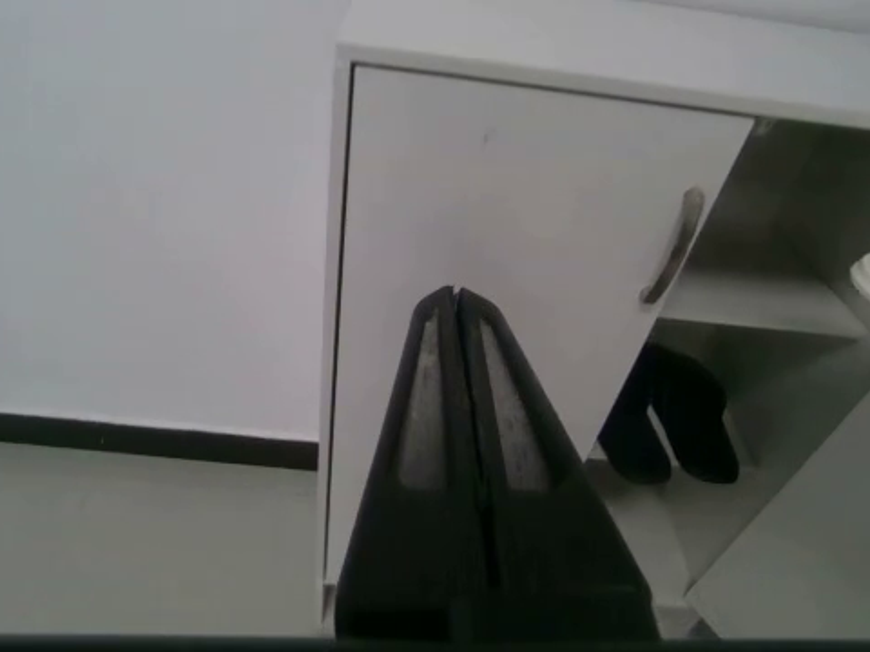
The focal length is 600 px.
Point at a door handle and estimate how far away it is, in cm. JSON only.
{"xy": [693, 198], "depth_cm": 34.6}
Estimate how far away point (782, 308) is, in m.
0.521
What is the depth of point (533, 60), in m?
0.309
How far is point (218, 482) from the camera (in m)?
0.881
